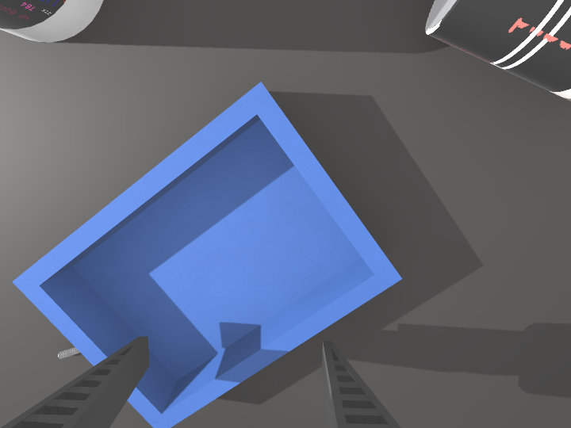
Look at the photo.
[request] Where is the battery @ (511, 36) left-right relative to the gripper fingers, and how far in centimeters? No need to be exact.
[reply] Right 8 cm
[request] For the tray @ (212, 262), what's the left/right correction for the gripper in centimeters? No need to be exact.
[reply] Left 1 cm
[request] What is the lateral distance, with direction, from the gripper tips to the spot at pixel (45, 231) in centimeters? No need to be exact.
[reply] Left 8 cm
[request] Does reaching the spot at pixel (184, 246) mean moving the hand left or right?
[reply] Left
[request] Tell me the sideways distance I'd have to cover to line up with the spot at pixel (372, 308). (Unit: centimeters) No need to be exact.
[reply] Right 5 cm
